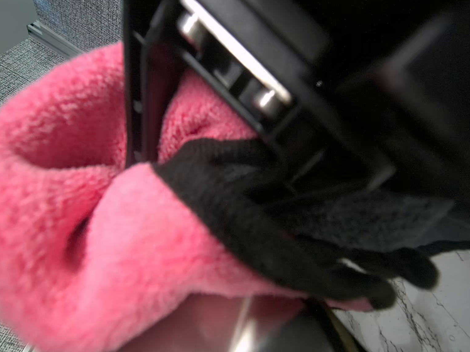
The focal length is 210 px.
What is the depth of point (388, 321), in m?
0.310
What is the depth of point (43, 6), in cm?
58.9
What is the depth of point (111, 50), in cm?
6.2
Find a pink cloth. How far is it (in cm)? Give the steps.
Pixel: (35, 166)
Opposite edges: (4, 105), (159, 319)
Size in the image = sqrt((159 - 4)^2 + (319 - 105)^2) = 264 px
Physical size ≈ 6.8 cm
Depth = focal length * physical size / size in the image = 210 * 6.8 / 264 = 5.4 cm
